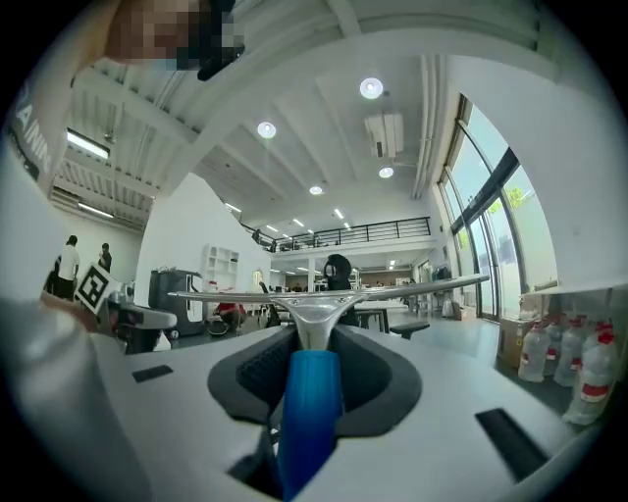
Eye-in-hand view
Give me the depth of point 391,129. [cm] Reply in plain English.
The distance between the lens and point 391,129 is 323.7 cm.
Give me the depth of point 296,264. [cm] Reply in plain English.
The distance between the lens and point 296,264 is 661.8 cm.
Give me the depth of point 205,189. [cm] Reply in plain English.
The distance between the lens and point 205,189 is 328.5 cm.
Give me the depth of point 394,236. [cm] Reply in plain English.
The distance between the lens and point 394,236 is 546.7 cm.
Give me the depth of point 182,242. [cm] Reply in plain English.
The distance between the lens and point 182,242 is 259.8 cm.
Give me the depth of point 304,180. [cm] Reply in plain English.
The distance between the lens and point 304,180 is 637.6 cm.
